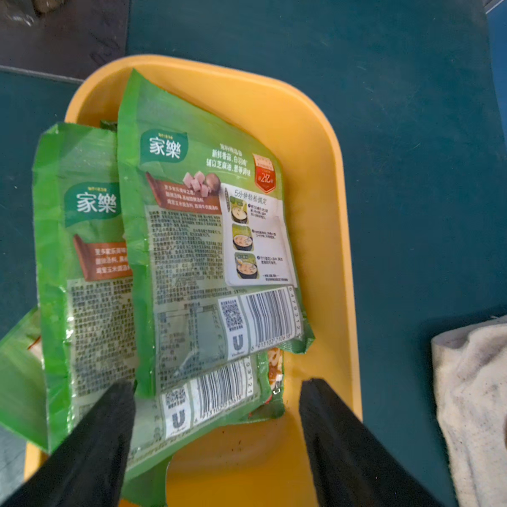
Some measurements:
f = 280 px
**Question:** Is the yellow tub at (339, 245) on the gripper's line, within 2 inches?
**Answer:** no

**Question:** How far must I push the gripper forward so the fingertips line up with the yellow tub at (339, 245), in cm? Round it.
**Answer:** 9 centimeters

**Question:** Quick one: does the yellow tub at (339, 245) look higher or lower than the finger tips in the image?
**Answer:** higher

